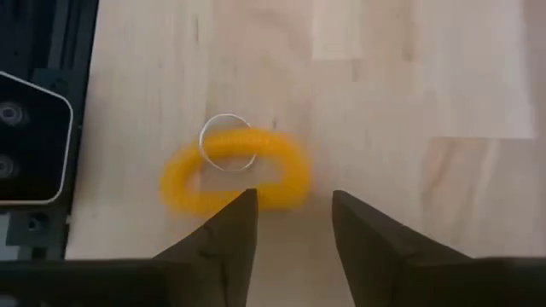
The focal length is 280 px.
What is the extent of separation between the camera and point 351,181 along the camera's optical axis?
114 mm

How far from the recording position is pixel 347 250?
8.9cm

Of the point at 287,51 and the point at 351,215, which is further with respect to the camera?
the point at 287,51

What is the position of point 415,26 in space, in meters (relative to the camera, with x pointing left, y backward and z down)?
(-0.063, -0.119, -0.056)

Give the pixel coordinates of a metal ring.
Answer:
(202, 139)

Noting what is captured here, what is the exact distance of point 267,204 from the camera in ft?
0.379

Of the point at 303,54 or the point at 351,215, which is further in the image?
the point at 303,54

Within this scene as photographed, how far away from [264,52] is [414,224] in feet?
0.318

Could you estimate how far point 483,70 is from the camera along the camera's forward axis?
0.116 meters

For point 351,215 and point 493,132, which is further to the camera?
point 493,132

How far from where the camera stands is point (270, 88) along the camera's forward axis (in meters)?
0.123

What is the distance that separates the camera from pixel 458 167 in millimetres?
112

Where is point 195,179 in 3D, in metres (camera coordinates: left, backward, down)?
(0.033, -0.121, 0.011)

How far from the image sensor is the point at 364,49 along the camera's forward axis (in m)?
0.119

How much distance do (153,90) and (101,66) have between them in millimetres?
29

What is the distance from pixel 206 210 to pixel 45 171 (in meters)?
0.070

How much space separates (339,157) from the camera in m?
0.116

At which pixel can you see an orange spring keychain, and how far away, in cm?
[234,175], 12.0 cm
